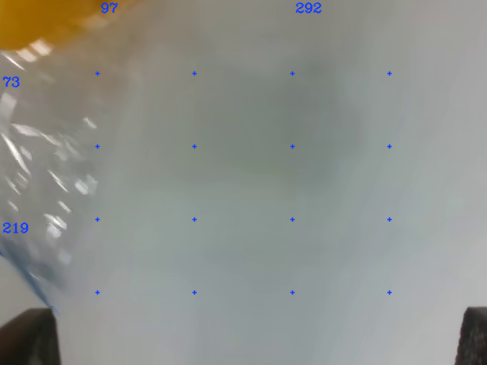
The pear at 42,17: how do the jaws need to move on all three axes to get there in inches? left: 3.9 inches; up: 2.3 inches; forward: 7.8 inches
